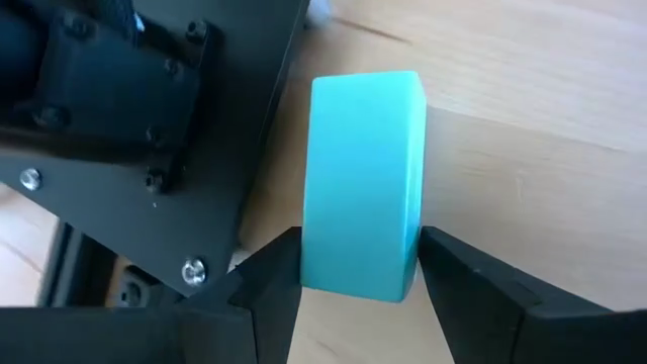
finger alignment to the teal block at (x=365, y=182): 0.0 inches right, 1.0 inches up
